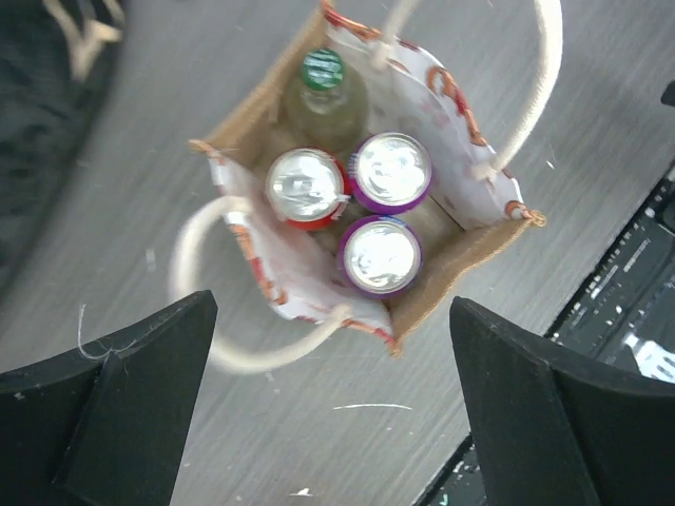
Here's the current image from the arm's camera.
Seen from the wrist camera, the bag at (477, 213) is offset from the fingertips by 115 mm right.
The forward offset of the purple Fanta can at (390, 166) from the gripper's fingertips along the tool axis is 165 mm.
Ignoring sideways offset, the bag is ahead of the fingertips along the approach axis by 158 mm.
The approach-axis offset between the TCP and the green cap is 169 mm.
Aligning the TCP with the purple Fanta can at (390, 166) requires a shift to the right.
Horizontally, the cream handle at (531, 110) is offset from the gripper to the right.
